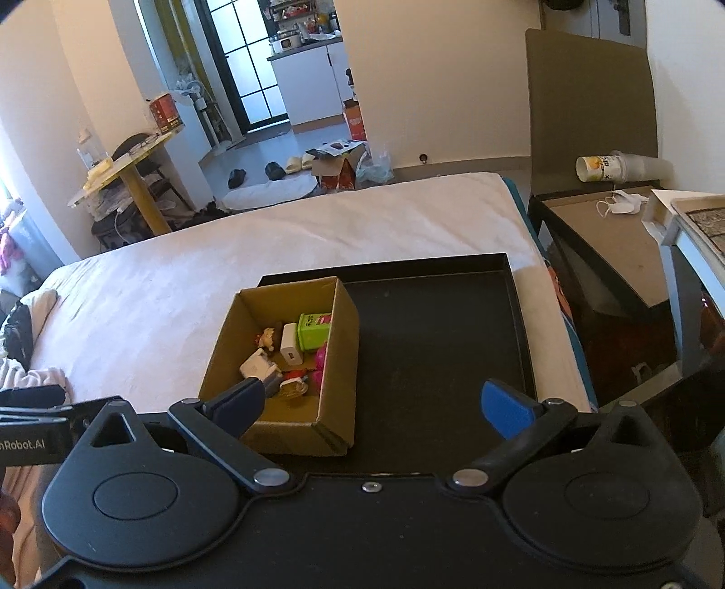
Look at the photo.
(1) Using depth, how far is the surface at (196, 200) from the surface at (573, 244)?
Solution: 199.7 centimeters
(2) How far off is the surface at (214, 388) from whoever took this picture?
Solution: 35.4 centimeters
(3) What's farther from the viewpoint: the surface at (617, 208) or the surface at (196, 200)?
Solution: The surface at (196, 200)
